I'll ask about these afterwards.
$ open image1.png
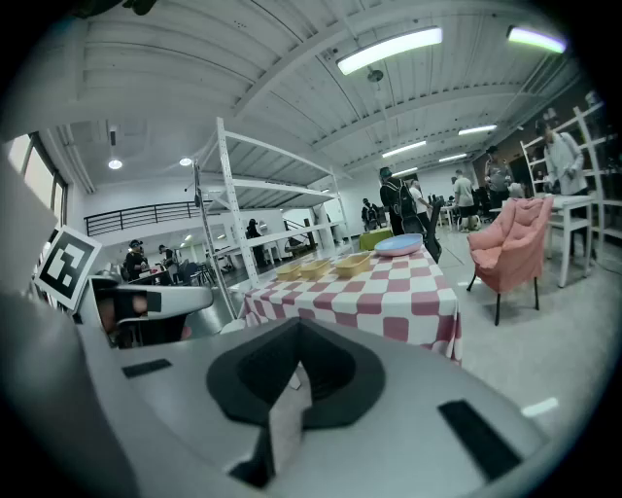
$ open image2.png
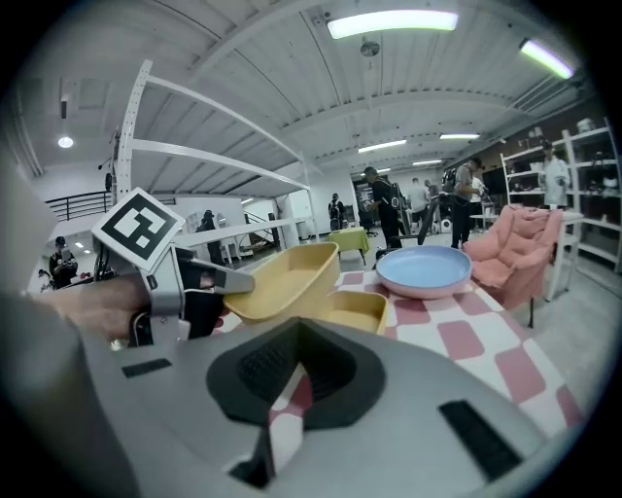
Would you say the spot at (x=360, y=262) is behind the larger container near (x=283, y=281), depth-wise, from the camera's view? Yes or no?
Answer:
yes
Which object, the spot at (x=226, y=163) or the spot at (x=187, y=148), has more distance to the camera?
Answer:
spot at (x=226, y=163)
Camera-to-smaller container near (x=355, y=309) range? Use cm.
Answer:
27.8
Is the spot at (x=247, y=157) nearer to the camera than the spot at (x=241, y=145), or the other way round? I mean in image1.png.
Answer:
spot at (x=241, y=145)
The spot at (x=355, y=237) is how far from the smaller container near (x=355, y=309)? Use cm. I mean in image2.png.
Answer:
237.3
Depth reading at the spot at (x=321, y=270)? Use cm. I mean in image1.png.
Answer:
69.3
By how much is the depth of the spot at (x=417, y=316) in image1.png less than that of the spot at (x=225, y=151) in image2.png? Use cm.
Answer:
94.8
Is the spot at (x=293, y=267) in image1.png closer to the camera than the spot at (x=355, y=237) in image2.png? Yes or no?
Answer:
yes
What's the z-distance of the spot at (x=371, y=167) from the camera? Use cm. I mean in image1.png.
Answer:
458.3
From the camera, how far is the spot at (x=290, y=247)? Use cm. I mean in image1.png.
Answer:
279.6
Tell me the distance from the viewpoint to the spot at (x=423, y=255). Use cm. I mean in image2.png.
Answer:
39.6
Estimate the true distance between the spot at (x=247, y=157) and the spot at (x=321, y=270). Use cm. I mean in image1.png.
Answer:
133.3
